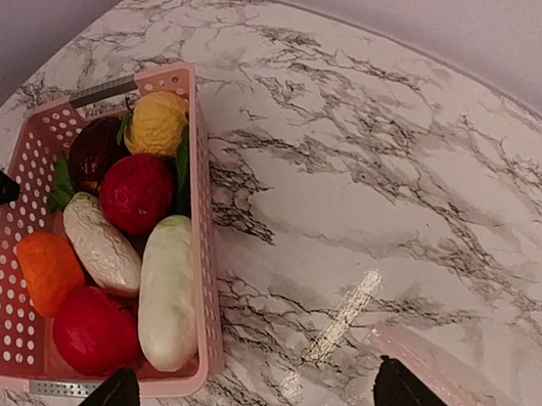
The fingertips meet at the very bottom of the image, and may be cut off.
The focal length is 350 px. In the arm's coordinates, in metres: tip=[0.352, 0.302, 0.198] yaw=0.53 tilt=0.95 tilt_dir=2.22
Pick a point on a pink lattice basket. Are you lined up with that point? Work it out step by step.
Pink lattice basket: at (20, 359)
Where the gripper would land if it went straight down: (290, 381)
Error right in the image ≈ -0.238 m
Error up in the image ≈ 0.000 m
Image right, in the arm's axes = (cos(yaw), sin(yaw)) = (cos(0.53), sin(0.53)) = (0.863, 0.506)
Image up, in the arm's axes = (-sin(yaw), cos(yaw)) = (-0.506, 0.863)
Move = error right × image right + error up × image up = -0.238 × (0.863, 0.506) + 0.000 × (-0.506, 0.863) = (-0.205, -0.120) m
Goal = tip + move = (0.352, 0.302) + (-0.205, -0.120) = (0.147, 0.182) m
Length of the move = √((-0.205)² + (-0.120)²) = 0.238 m
Lined up (within 0.02 m)? 0.238 ≥ 0.02, so no
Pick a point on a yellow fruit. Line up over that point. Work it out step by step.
Yellow fruit: at (152, 133)
Where the gripper would land if it went straight down: (290, 381)
Error right in the image ≈ -0.109 m
Error up in the image ≈ 0.206 m
Image right, in the arm's axes = (cos(yaw), sin(yaw)) = (cos(0.53), sin(0.53)) = (0.863, 0.506)
Image up, in the arm's axes = (-sin(yaw), cos(yaw)) = (-0.506, 0.863)
Move = error right × image right + error up × image up = -0.109 × (0.863, 0.506) + 0.206 × (-0.506, 0.863) = (-0.198, 0.123) m
Goal = tip + move = (0.352, 0.302) + (-0.198, 0.123) = (0.154, 0.425) m
Length of the move = √((-0.198)² + 0.123²) = 0.233 m
Already lined up (within 0.02 m)? 0.233 ≥ 0.02, so no
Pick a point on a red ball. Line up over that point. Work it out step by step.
Red ball: at (137, 189)
Where the gripper would land if it went straight down: (290, 381)
Error right in the image ≈ -0.118 m
Error up in the image ≈ 0.151 m
Image right, in the arm's axes = (cos(yaw), sin(yaw)) = (cos(0.53), sin(0.53)) = (0.863, 0.506)
Image up, in the arm's axes = (-sin(yaw), cos(yaw)) = (-0.506, 0.863)
Move = error right × image right + error up × image up = -0.118 × (0.863, 0.506) + 0.151 × (-0.506, 0.863) = (-0.178, 0.071) m
Goal = tip + move = (0.352, 0.302) + (-0.178, 0.071) = (0.174, 0.373) m
Length of the move = √((-0.178)² + 0.071²) = 0.192 m
Already lined up (within 0.02 m)? 0.192 ≥ 0.02, so no
